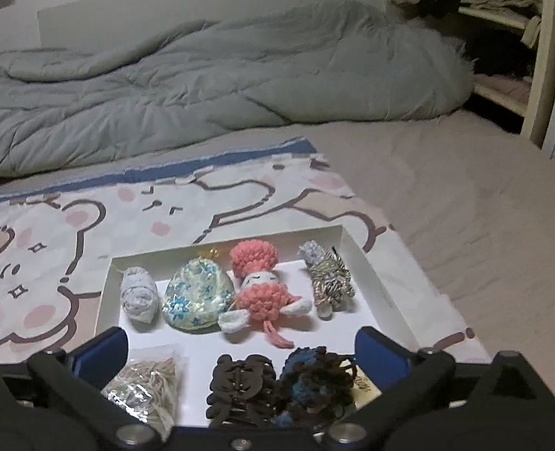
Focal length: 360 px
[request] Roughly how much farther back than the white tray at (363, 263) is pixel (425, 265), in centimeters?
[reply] ~7.8cm.
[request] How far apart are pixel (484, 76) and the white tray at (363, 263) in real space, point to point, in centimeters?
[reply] ~104.3cm.
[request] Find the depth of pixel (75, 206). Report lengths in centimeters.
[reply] ~59.9cm.
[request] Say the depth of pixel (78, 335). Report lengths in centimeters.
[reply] ~37.8cm.
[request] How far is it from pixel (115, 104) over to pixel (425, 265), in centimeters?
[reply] ~80.1cm.
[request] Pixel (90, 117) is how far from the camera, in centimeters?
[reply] ~78.2cm.
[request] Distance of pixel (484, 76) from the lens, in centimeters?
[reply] ~104.3cm.
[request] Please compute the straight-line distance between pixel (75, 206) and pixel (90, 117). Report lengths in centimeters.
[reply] ~31.0cm.
